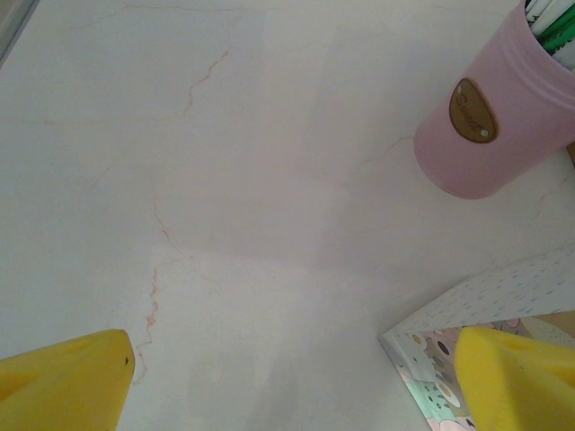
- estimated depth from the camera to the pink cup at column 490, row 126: 27.1 centimeters
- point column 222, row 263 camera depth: 29.5 centimeters
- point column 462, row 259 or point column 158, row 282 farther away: point column 462, row 259
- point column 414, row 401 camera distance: 27.4 centimeters
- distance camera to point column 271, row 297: 29.0 centimeters
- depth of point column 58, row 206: 29.4 centimeters
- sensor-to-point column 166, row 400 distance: 25.2 centimeters
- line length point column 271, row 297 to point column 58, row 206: 19.4 centimeters
